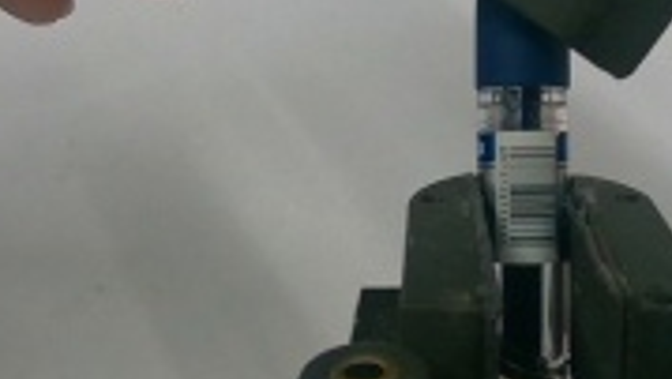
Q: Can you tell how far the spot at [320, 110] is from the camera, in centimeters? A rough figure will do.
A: 26
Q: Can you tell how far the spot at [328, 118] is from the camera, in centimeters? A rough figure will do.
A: 25
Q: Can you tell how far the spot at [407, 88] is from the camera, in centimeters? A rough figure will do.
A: 25
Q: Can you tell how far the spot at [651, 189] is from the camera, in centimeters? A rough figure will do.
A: 21
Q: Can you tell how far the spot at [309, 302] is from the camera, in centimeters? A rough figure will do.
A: 21
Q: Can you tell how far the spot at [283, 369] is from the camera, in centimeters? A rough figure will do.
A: 20
